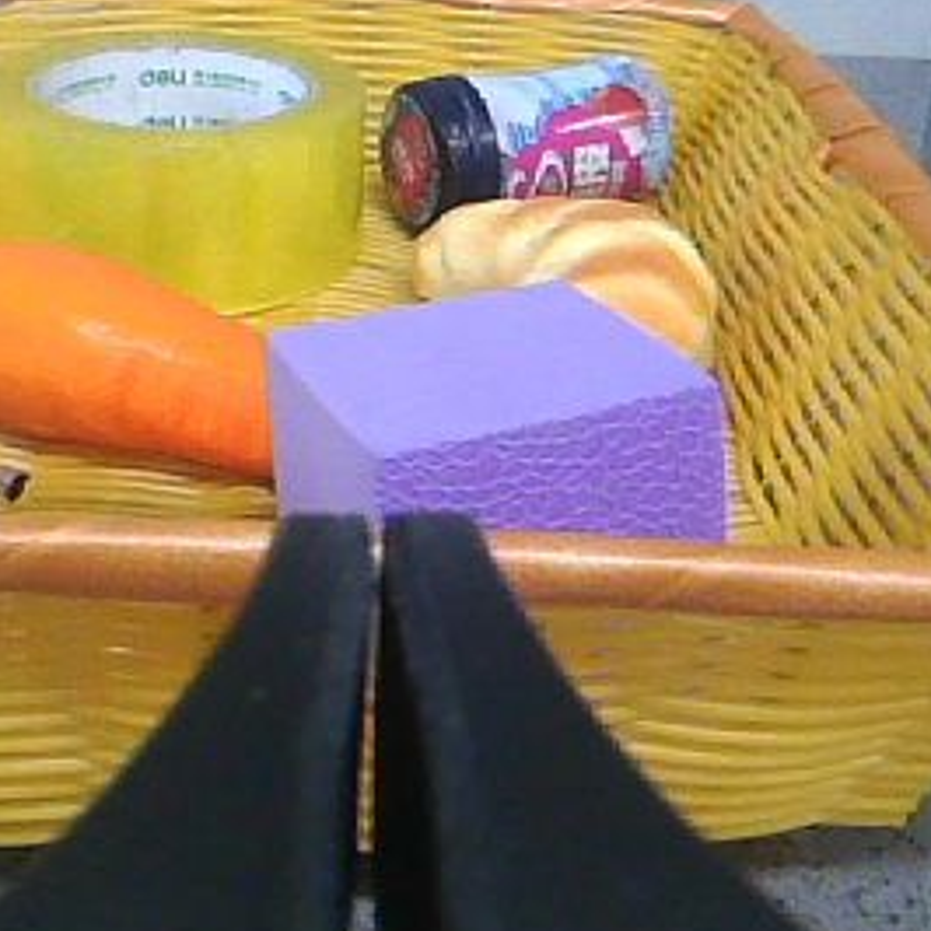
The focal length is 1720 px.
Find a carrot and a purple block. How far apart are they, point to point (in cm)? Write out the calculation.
Carrot: at (61, 344), depth ≈ 36.3 cm
Purple block: at (519, 411), depth ≈ 25.9 cm
Gap in the image plane ≈ 8.8 cm
Depth gap = 36.3 - 25.9 = 10.4 cm
Straight-line distance = √(gap in the image plane² + depth gap²) = √(8.8² + 10.4²) = 13.6 cm
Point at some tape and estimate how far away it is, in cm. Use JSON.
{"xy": [194, 159], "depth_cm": 43.2}
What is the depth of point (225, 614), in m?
0.220
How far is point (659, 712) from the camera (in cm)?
23.9
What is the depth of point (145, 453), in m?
0.371
